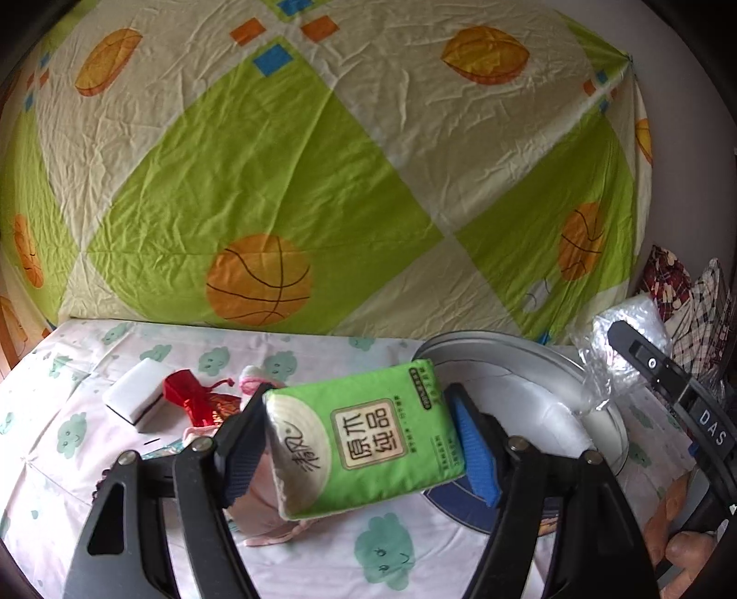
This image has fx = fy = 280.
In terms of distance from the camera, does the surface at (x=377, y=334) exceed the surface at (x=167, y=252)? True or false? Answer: true
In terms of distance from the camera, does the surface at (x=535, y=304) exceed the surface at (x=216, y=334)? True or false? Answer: true
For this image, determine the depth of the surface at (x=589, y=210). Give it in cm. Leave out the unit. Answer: 36.7
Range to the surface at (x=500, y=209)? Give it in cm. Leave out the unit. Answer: 35.6
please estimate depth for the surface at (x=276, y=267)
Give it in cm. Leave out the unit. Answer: 34.5
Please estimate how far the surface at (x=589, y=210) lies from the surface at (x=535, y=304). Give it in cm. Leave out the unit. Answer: 21.9
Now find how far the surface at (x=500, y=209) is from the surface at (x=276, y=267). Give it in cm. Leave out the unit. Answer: 32.6
